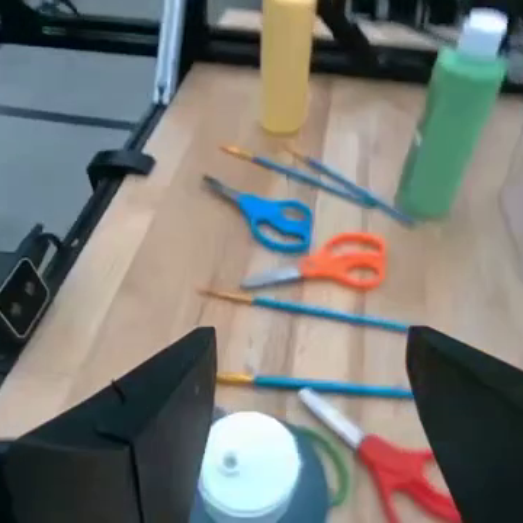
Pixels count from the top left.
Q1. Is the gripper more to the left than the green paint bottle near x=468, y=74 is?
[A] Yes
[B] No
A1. [A] Yes

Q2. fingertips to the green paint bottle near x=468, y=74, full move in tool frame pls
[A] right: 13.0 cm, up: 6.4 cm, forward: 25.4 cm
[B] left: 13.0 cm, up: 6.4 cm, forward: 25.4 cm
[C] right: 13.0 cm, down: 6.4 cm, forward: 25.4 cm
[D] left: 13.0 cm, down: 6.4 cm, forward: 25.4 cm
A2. [A] right: 13.0 cm, up: 6.4 cm, forward: 25.4 cm

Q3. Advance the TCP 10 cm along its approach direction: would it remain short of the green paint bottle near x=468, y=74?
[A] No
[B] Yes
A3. [B] Yes

